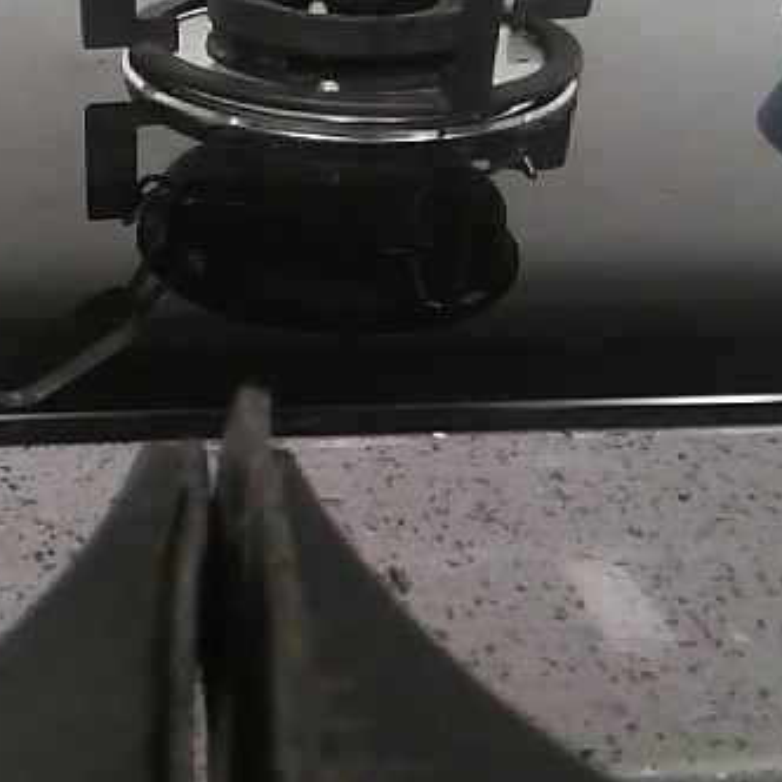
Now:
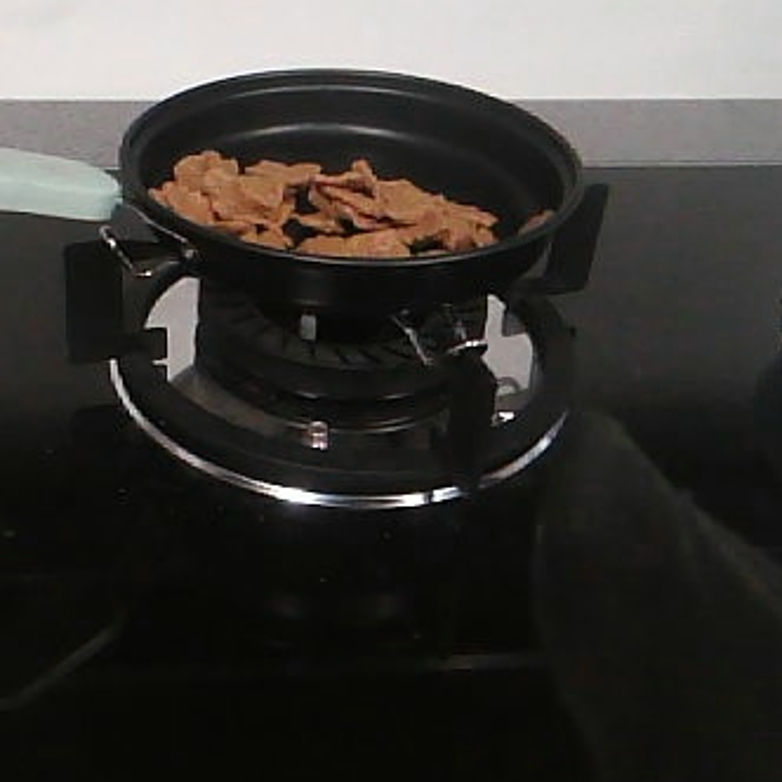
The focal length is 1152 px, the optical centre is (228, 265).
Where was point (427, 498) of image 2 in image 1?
[438, 134]
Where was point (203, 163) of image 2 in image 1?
out of view
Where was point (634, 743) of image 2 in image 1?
on the gripper
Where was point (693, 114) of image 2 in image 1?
out of view
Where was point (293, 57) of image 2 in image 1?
out of view
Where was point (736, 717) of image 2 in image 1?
on the gripper
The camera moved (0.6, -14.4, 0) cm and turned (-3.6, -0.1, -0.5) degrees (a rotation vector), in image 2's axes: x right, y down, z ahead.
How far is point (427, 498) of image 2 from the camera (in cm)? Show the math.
Match in image 1: (438, 134)
Lens distortion: small
Corrected for the turn = (438, 134) rotated by (3.6, 0.1, 0.5) degrees = (443, 62)
Parallax in y = 62 - 498 = -436 px
Pixels from centre = 62 - 265 = -203 px
Depth = (focal length * move down - pixels from centre * move ahead) / parallax = (1152 * (-14.4) - (-203) * 0) / (-436) = (-16588.8 - 0) / (-436) = -16588.8 / (-436) = 38.0 cm
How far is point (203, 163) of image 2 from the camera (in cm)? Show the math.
Match in image 1: out of view, so can't triangulate
Depth: about 45.2 cm
